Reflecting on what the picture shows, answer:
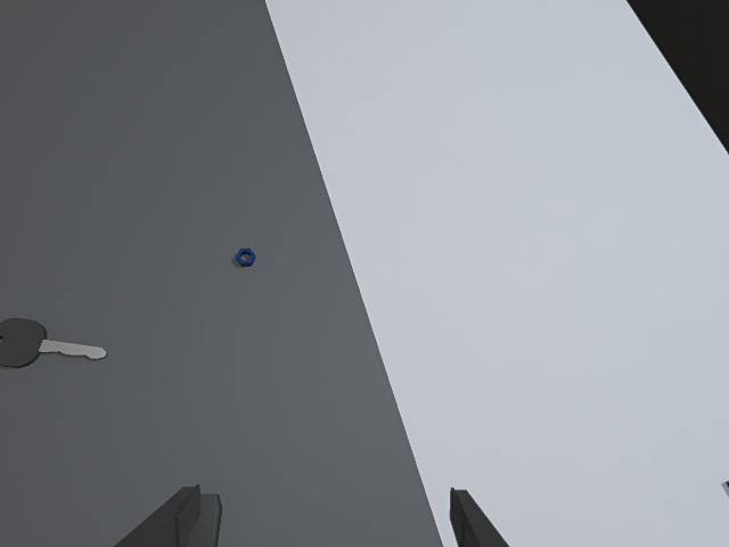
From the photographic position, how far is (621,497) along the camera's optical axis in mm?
253

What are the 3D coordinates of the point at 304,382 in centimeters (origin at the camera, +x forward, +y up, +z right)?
(24.8, -5.9, -3.2)

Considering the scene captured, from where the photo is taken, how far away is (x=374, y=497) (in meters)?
0.23

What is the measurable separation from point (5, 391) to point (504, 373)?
0.26 metres

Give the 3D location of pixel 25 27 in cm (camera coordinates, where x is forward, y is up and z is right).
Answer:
(30.9, 16.6, -22.9)

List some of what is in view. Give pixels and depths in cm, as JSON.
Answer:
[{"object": "key", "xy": [34, 343], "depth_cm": 22.9}, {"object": "nut", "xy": [244, 252], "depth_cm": 26.8}]

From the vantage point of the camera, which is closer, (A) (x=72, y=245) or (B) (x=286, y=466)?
(B) (x=286, y=466)

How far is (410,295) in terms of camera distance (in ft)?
0.92

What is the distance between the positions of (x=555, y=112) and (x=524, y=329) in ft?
0.62

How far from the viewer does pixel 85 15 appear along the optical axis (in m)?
0.32

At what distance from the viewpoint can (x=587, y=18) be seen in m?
0.42

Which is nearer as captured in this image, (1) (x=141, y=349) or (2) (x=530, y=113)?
(1) (x=141, y=349)

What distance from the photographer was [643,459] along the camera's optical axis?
0.26m

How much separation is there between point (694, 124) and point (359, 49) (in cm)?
28.8

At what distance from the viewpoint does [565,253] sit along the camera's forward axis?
0.31 m

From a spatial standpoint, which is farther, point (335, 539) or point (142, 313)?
point (142, 313)

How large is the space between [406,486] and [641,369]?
16.8 cm

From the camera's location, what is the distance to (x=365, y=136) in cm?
32.2
